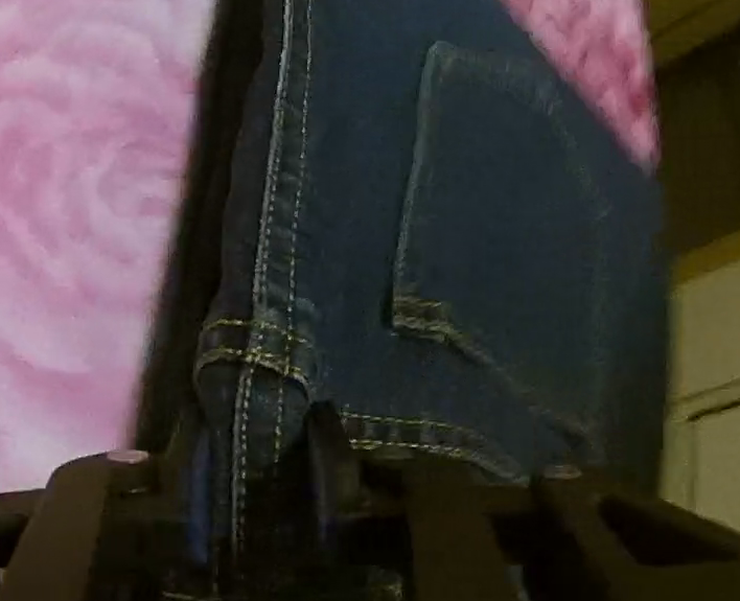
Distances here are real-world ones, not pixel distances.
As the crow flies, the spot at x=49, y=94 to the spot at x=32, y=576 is 6 in.
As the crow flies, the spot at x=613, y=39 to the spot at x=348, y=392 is 15 in.
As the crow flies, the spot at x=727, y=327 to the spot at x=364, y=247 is 52 in.
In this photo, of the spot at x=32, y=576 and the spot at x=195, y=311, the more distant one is the spot at x=195, y=311.
